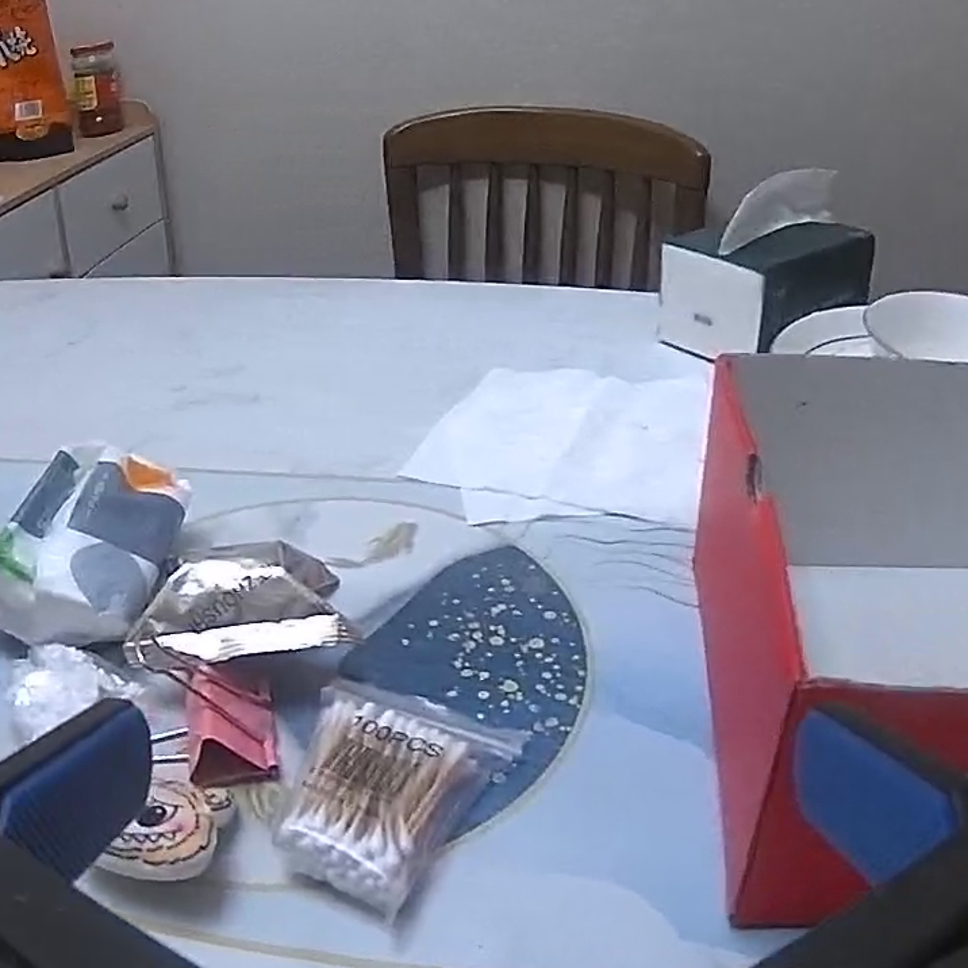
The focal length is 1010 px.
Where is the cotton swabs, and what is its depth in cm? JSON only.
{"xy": [384, 788], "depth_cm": 32.7}
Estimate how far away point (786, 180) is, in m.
0.65
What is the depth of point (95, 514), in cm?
41.6
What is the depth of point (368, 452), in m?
0.57
